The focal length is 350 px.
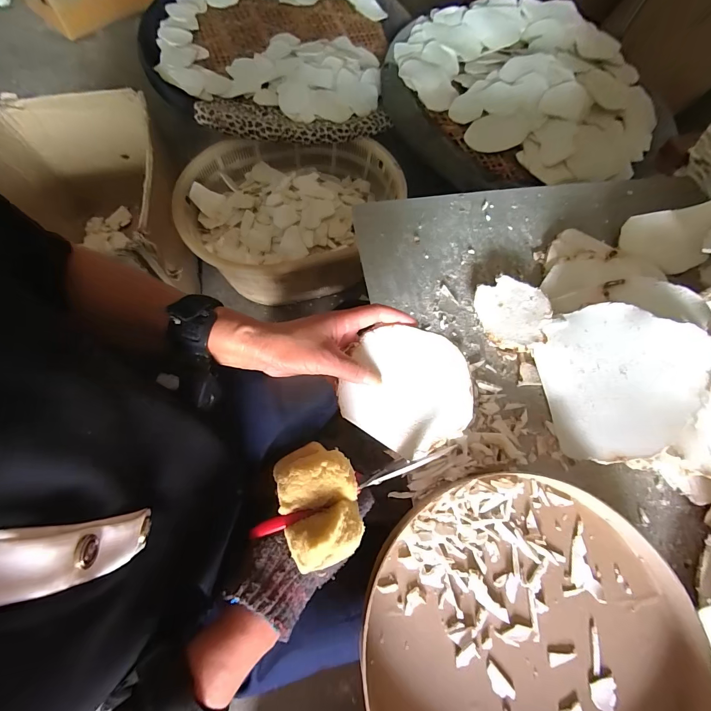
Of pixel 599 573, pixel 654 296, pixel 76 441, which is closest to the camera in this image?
pixel 76 441

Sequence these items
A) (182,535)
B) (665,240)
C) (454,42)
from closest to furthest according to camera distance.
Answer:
(182,535)
(665,240)
(454,42)

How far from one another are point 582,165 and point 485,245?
0.643m

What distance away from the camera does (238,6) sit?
4.159 feet

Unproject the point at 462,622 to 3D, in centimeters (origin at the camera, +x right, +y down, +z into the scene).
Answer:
(10.6, 26.2, 35.5)

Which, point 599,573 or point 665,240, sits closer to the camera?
point 599,573

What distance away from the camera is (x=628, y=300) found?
16.50 inches

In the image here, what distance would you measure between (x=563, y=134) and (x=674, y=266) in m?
0.645

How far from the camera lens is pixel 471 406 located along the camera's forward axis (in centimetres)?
33.5

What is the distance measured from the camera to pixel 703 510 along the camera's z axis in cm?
40.5

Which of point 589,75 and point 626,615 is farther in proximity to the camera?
point 589,75

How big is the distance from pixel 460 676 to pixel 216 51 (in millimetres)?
1696

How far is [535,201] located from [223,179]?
87.5 centimetres

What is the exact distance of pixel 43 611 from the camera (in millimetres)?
166

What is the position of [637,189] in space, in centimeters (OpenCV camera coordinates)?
(46.1, -27.2, 57.6)

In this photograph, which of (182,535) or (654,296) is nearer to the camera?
(182,535)

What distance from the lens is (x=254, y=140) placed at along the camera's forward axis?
0.984 meters

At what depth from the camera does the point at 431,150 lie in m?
1.004

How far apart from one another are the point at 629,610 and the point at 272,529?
367 mm

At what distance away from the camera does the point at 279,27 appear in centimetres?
127.6

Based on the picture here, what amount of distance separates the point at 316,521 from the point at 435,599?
0.628 feet

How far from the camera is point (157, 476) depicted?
25.3 cm

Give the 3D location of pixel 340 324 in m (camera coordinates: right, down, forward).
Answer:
(-0.014, -0.029, 0.322)
